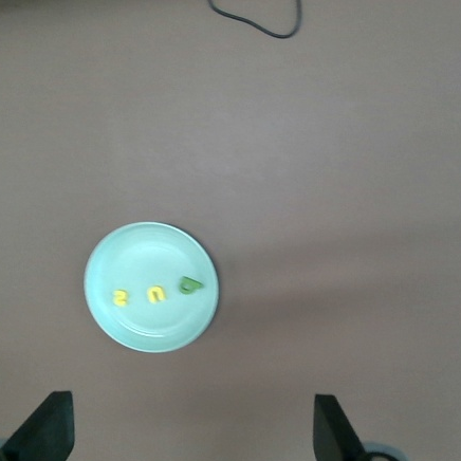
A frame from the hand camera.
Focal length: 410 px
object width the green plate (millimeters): 202
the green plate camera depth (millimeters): 620
